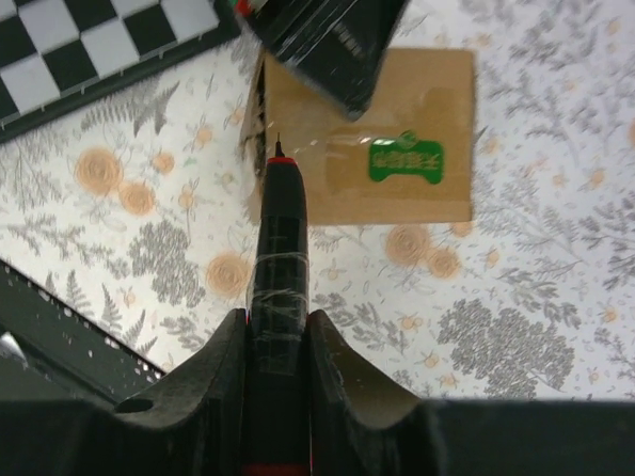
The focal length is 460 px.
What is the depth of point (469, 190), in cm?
25.5
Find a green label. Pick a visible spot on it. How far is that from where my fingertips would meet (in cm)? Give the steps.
Where the fingertips would meet: at (278, 318), depth ≈ 14.9 cm
Green label: at (403, 155), depth ≈ 24.8 cm
Forward = object depth - fingertip depth = 24.8 - 14.9 = 9.9 cm
Right of the fingertips ≈ 6.7 cm
Down from the fingertips ≈ -7.5 cm
Distance = √(forward² + right² + down²) = √(9.9² + 6.7² + (-7.5)²) = 14.1 cm
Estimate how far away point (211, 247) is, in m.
0.425
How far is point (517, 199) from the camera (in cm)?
44.7
